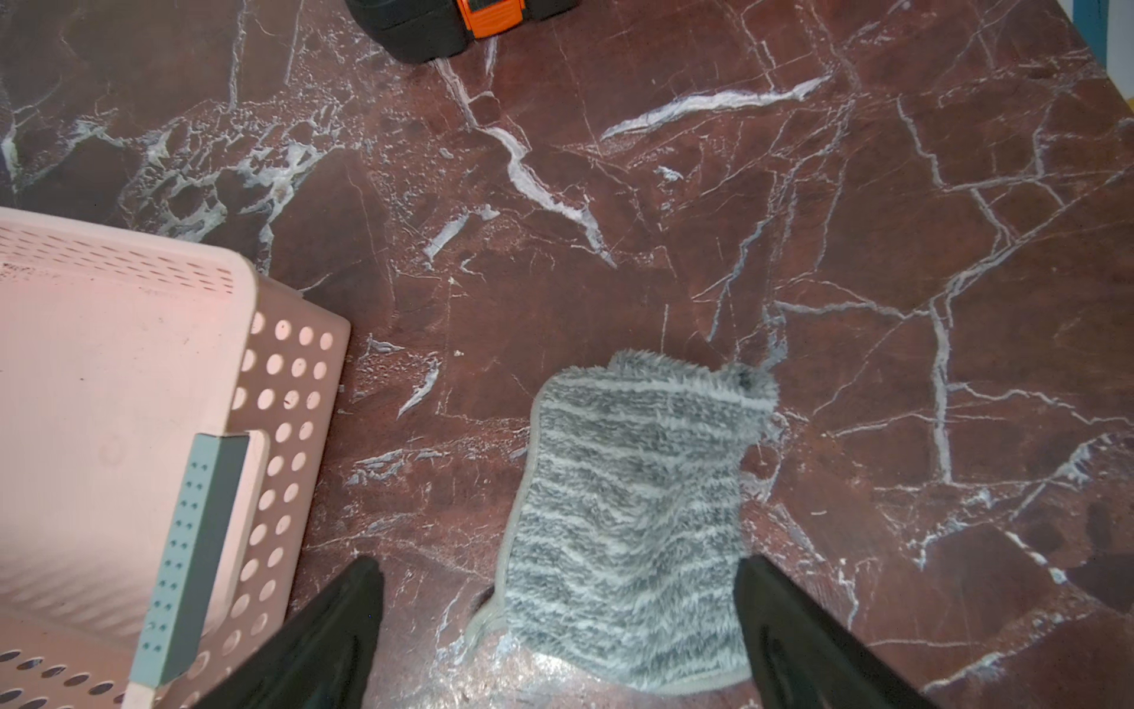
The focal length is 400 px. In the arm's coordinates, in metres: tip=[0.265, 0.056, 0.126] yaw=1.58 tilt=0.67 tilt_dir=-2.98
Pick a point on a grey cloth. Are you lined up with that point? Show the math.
Grey cloth: at (623, 547)
Going straight down, the gripper lands at: (582, 510)
Gap right in the image ≈ 0.018 m
Gap up in the image ≈ -0.009 m
Image right, in the arm's axes = (cos(yaw), sin(yaw)) = (cos(1.58), sin(1.58)) = (-0.009, 1.000)
Image up, in the arm's axes = (-sin(yaw), cos(yaw)) = (-1.000, -0.009)
Move = gap right × image right + gap up × image up = 0.018 × (-0.009, 1.000) + (-0.009) × (-1.000, -0.009) = (0.009, 0.018) m
Goal = tip + move = (0.265, 0.056) + (0.009, 0.018) = (0.274, 0.074) m
Length of the move = √(0.009² + 0.018²) = 0.02012 m
Lined up (within 0.02 m)? 0.02012 ≥ 0.02, so no
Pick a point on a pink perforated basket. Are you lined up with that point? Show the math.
Pink perforated basket: at (155, 345)
Going straight down, the gripper lands at: (582, 510)
Gap right in the image ≈ -0.264 m
Gap up in the image ≈ 0.079 m
Image right, in the arm's axes = (cos(yaw), sin(yaw)) = (cos(1.58), sin(1.58)) = (-0.009, 1.000)
Image up, in the arm's axes = (-sin(yaw), cos(yaw)) = (-1.000, -0.009)
Move = gap right × image right + gap up × image up = -0.264 × (-0.009, 1.000) + 0.079 × (-1.000, -0.009) = (-0.077, -0.265) m
Goal = tip + move = (0.265, 0.056) + (-0.077, -0.265) = (0.188, -0.209) m
Length of the move = √((-0.077)² + (-0.265)²) = 0.276 m
Lined up (within 0.02 m)? 0.276 ≥ 0.02, so no
